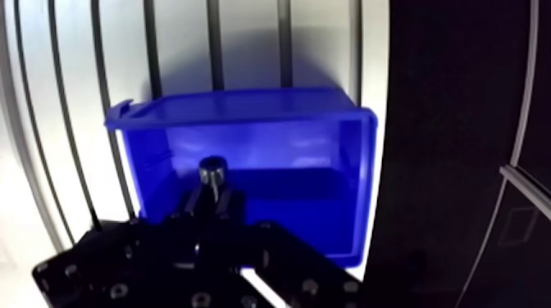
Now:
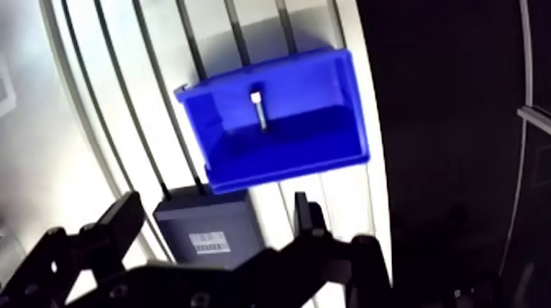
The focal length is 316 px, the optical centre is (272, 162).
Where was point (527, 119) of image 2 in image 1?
[508, 178]
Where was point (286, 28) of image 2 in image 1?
[284, 48]
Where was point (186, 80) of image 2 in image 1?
[135, 94]
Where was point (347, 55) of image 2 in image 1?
[369, 119]
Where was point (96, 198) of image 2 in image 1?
[20, 208]
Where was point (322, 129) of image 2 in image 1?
[303, 196]
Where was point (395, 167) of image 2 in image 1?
hidden
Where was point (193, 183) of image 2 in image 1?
[126, 218]
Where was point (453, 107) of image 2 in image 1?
[436, 153]
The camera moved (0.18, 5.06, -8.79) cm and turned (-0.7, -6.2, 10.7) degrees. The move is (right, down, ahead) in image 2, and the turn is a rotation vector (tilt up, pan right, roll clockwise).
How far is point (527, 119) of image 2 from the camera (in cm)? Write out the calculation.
Match in image 1: (508, 178)
Lens distortion: too large to triangulate
Depth by eye ≈ 113.3 cm
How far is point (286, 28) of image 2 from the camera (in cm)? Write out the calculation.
Match in image 1: (284, 48)
Lens distortion: too large to triangulate
Depth by eye ≈ 30.2 cm
